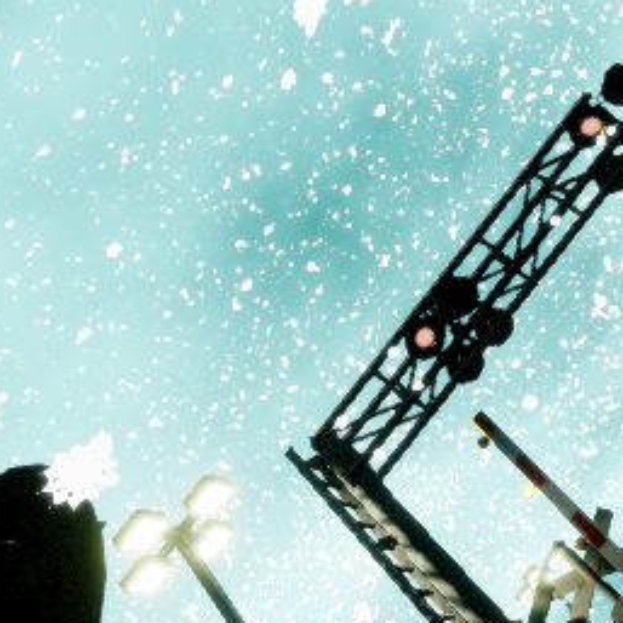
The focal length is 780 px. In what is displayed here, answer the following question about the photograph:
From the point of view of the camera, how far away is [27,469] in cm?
246

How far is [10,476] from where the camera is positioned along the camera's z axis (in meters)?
2.49

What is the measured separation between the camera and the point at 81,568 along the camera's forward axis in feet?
7.26

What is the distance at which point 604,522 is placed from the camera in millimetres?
11836

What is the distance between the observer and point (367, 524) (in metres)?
12.5

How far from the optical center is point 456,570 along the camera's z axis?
37.0 feet

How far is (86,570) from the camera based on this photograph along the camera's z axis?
7.22ft

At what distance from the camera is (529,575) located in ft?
95.1

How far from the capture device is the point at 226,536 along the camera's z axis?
14.9m
